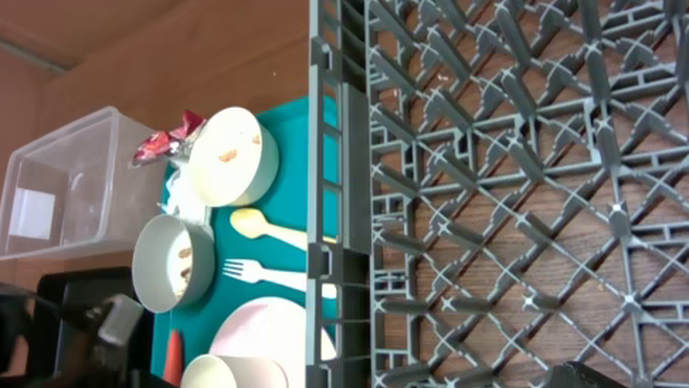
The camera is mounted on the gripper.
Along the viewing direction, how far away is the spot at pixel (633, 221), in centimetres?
32.9 centimetres.
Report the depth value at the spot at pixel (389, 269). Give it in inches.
16.6 inches.
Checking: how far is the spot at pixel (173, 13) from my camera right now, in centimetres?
76.0 centimetres.
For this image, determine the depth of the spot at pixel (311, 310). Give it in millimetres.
355 millimetres.
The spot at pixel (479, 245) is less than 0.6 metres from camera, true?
Yep.
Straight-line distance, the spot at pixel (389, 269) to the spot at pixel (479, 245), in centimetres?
8.7 centimetres.
